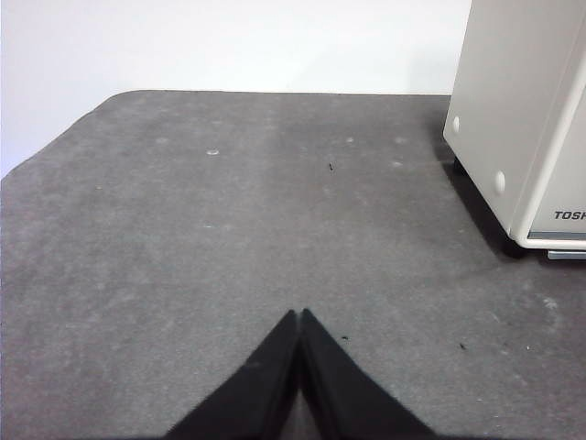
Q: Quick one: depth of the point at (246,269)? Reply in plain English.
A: The point at (246,269) has a depth from the camera of 12.6 inches.
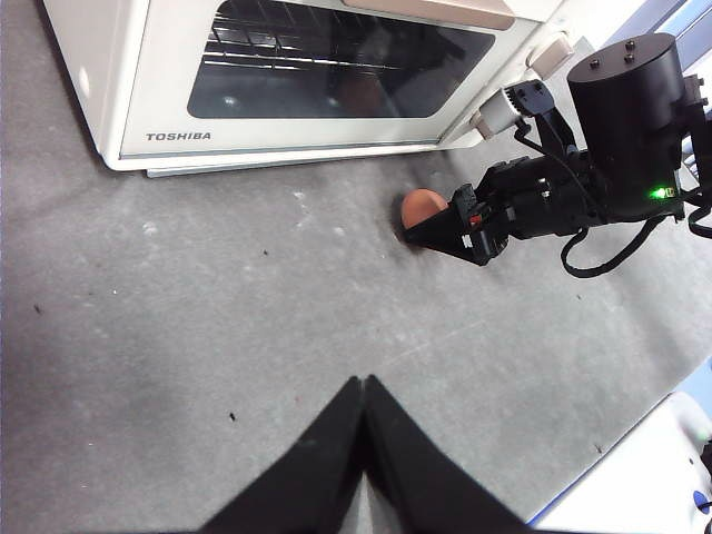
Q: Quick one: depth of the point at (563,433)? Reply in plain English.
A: The point at (563,433) has a depth from the camera of 16.9 inches.
